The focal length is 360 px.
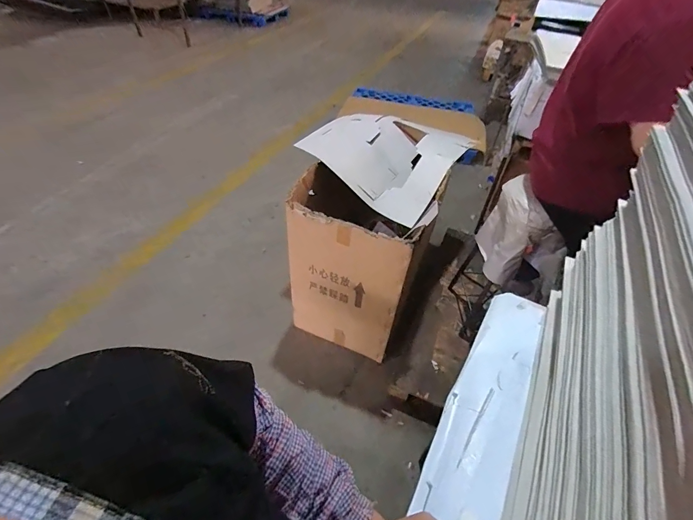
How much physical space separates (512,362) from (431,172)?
3.506 ft

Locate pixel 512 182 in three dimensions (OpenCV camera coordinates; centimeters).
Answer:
(62.6, -29.3, 134.2)

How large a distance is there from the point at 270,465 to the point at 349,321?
45.86 inches

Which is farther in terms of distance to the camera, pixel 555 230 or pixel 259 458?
pixel 555 230

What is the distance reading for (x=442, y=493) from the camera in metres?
0.48

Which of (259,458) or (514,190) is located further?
(514,190)

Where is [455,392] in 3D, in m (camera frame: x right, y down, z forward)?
(0.181, 0.219, 0.591)

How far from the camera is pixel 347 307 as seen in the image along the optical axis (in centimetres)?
150.4

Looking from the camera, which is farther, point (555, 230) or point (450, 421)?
point (555, 230)

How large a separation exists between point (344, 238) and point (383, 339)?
1.811 ft

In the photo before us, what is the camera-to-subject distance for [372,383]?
1.61m

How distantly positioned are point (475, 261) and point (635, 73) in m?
1.19

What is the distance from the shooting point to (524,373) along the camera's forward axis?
0.60m

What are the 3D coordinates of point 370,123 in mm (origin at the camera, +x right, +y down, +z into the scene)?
(111, -636, 1660)

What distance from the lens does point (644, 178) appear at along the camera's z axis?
0.44 meters

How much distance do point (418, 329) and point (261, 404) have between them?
1.51 m

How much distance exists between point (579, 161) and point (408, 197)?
23.79 inches

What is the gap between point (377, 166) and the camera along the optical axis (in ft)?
5.37

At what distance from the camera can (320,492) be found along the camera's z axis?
0.42 m

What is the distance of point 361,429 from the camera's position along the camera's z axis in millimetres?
1507

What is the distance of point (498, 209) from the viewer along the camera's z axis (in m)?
1.46

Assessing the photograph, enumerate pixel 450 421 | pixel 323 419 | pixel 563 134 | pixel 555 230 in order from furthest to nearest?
pixel 323 419
pixel 555 230
pixel 563 134
pixel 450 421

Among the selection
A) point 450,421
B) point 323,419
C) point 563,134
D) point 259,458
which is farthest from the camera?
point 323,419
